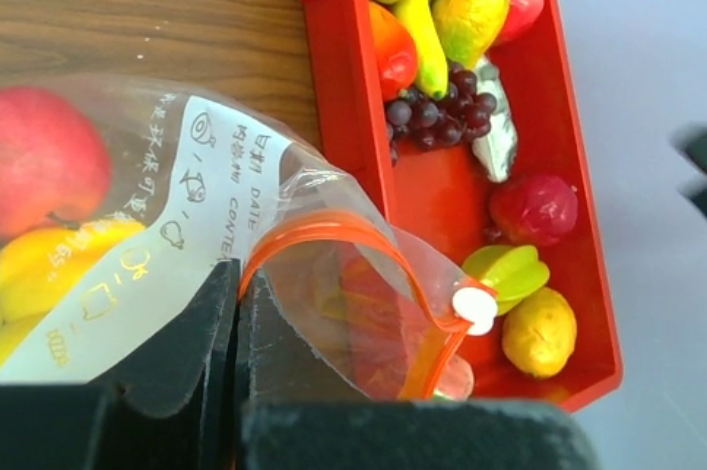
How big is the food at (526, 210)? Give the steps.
Actual size ~ 7.5 cm
Edges: (490, 210), (577, 210)
Size in the image = 577 - 490 = 87 px
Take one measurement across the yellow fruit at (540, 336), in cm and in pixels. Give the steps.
Actual size ~ 7.6 cm
Edges: (513, 364), (570, 307)
Size in the image = sqrt((570 - 513)**2 + (364 - 307)**2) = 81 px
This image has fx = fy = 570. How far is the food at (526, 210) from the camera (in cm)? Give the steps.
Depth = focal length * actual size / size in the image = 570 * 7.5 / 87 = 49.1 cm
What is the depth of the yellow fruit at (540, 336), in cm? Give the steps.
Depth = focal length * actual size / size in the image = 570 * 7.6 / 81 = 53.5 cm
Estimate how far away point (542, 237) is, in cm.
51.5
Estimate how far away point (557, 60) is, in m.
0.558
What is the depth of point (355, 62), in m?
0.395
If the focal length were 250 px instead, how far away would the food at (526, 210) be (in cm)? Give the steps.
Depth = focal length * actual size / size in the image = 250 * 7.5 / 87 = 21.6 cm
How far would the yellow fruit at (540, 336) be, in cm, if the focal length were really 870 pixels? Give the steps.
Depth = focal length * actual size / size in the image = 870 * 7.6 / 81 = 81.6 cm
